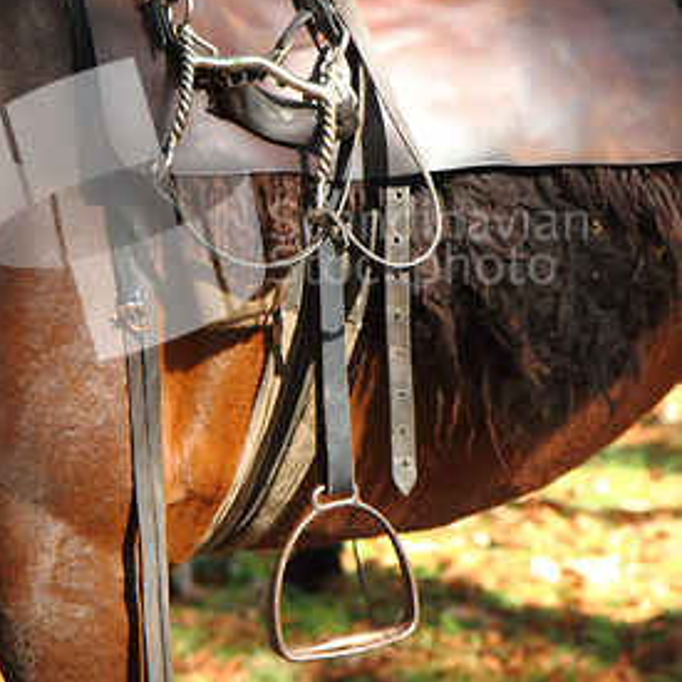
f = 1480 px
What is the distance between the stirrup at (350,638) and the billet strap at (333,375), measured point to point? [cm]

Just about 25.2 cm.

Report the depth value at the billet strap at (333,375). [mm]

It's about 1246 mm away.

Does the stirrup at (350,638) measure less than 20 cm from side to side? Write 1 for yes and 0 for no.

1

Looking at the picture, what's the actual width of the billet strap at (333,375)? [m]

About 0.023 m.

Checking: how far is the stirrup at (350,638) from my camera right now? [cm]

It's roughly 131.8 cm from the lens.

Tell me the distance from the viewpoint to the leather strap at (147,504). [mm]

The depth is 1168 mm.

